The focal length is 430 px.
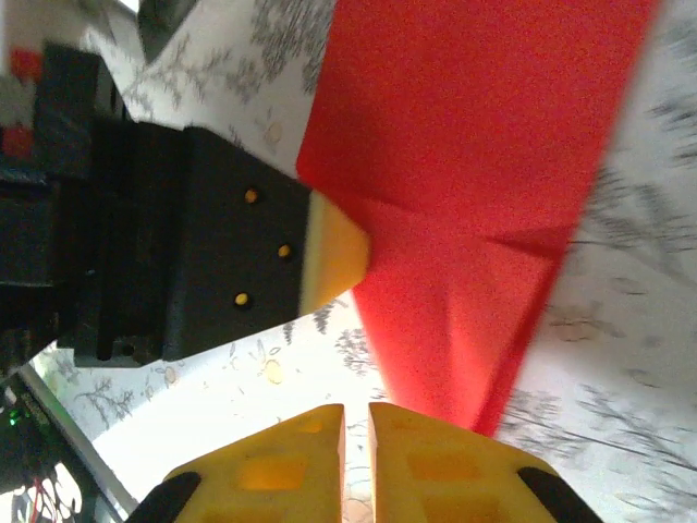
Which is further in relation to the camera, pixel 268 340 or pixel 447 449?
pixel 268 340

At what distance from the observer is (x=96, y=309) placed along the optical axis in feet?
0.332

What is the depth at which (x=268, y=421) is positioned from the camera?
0.619ft

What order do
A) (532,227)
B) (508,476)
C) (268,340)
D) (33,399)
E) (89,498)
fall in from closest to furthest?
(508,476) < (532,227) < (268,340) < (89,498) < (33,399)

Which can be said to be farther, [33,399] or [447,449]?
[33,399]

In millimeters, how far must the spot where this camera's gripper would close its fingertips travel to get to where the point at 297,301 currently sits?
38

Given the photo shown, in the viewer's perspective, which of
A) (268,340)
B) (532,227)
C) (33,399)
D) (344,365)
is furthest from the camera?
(33,399)

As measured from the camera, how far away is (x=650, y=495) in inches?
4.27

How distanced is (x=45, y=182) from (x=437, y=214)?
0.101m

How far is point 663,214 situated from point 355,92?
0.328ft

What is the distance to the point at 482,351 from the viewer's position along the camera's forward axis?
0.130 metres

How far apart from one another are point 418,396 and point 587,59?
110 mm

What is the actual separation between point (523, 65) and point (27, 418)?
0.416 meters

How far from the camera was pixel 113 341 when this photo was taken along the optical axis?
10.6cm

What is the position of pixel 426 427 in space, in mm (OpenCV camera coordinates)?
(14, 30, 77)

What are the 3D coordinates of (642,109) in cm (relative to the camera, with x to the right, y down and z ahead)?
(7.1, -3.7, 10.3)

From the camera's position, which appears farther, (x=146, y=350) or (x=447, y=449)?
(x=146, y=350)

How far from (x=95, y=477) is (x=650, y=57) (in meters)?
0.379

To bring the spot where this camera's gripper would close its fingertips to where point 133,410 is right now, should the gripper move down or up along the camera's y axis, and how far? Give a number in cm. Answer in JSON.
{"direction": "down", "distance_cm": 5.6}

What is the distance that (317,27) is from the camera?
6.16 inches

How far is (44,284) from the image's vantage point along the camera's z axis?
0.243 ft

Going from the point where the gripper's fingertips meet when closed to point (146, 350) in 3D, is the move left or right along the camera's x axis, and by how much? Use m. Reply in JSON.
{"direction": "left", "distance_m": 0.053}

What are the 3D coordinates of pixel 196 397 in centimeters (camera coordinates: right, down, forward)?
(-8.0, 7.0, 21.9)

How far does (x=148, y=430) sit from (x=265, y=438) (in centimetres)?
21.7

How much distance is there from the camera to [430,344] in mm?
139

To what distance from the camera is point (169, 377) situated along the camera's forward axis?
0.761ft

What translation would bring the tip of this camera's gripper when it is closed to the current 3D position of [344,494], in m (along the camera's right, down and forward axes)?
(-0.004, 0.055, 0.072)
